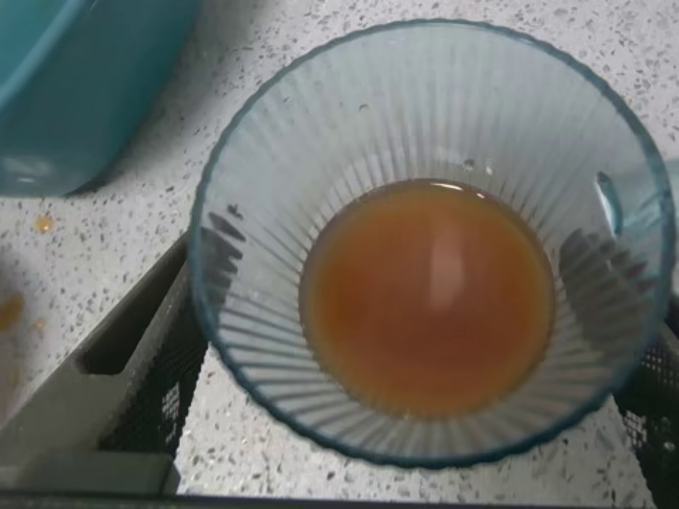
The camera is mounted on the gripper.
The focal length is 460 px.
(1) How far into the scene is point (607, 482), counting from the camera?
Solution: 5.9 in
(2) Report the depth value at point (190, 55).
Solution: 9.7 in
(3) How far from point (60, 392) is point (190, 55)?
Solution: 8.6 in
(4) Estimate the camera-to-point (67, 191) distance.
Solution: 8.6 in
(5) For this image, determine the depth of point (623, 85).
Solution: 7.7 in
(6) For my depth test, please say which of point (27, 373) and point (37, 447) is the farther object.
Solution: point (27, 373)
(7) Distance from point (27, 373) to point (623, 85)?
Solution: 11.5 in
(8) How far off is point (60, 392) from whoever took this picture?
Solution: 3.0 in
